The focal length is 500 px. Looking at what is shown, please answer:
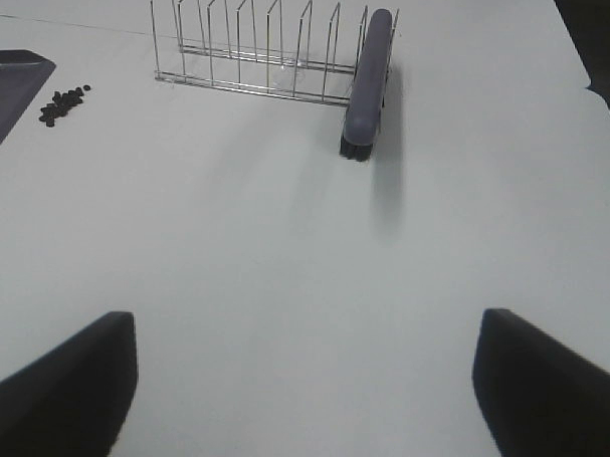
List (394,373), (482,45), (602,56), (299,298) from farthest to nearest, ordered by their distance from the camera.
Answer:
(602,56) > (482,45) > (299,298) > (394,373)

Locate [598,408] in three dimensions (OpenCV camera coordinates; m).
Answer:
(0.045, 0.027, 0.078)

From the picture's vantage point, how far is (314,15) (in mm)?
821

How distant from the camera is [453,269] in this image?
1.519 ft

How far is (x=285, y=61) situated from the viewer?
28.19 inches

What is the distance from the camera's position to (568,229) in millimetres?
505

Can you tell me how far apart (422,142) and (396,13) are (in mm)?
343

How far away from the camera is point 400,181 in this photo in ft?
1.793

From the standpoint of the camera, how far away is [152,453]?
1.124ft

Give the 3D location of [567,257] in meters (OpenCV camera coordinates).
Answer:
(0.247, 0.027, 0.479)

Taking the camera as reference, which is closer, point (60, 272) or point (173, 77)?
point (60, 272)

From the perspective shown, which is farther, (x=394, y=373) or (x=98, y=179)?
(x=98, y=179)

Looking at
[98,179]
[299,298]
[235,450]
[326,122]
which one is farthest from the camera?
[326,122]

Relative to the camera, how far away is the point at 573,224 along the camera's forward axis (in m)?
0.510

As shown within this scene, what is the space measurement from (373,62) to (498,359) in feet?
1.418

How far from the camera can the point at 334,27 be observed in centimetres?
79.8

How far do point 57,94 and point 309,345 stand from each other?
46.2cm

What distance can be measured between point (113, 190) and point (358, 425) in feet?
1.090

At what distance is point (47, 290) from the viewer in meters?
0.427

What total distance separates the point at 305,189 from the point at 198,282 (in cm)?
15.7

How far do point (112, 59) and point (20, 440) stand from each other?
2.344 ft

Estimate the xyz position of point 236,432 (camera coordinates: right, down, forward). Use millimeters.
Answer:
(-47, 141, 354)

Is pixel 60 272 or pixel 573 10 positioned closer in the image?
pixel 60 272
